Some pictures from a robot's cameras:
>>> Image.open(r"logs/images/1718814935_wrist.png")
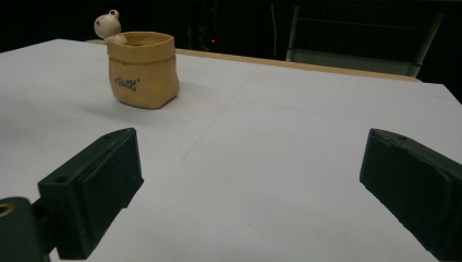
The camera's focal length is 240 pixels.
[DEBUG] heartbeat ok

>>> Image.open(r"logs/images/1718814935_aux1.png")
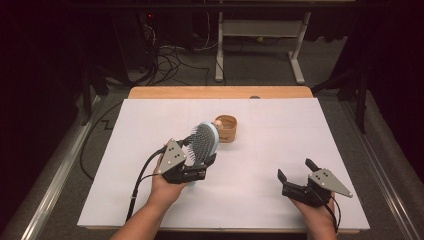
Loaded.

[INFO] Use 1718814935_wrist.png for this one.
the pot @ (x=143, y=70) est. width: 8.0cm
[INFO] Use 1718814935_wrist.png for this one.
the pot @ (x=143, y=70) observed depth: 26.3cm
